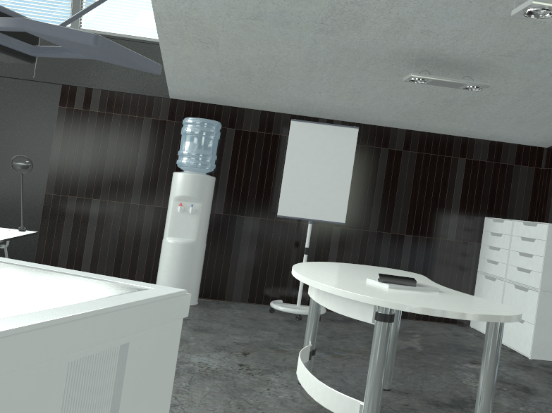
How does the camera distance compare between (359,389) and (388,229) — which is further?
(388,229)

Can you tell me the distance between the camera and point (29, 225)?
623cm

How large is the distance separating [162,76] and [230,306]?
2409 mm

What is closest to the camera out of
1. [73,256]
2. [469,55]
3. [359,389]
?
[359,389]

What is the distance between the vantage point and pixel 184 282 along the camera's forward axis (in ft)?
19.3

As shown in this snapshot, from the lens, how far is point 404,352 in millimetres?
5065

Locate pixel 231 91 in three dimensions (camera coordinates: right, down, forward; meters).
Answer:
(-0.42, -1.09, 5.88)

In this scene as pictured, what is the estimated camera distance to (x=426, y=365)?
471cm

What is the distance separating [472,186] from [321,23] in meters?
3.13

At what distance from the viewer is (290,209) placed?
238 inches

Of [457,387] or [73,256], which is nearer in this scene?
[457,387]

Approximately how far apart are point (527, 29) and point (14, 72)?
4.75 metres

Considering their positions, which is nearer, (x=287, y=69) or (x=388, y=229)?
(x=287, y=69)

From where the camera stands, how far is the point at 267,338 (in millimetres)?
4969

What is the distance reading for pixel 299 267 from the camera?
348cm

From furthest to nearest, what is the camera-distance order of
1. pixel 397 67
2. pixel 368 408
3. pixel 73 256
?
pixel 73 256 > pixel 397 67 > pixel 368 408

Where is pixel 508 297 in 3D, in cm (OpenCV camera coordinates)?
(217, 85, 584)

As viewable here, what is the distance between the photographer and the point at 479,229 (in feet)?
21.7

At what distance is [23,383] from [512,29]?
399 cm

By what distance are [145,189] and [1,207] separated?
4.62 ft

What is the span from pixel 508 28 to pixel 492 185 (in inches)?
113

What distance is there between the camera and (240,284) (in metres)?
6.42

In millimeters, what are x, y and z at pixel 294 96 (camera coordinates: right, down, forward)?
(173, -1034, 5848)
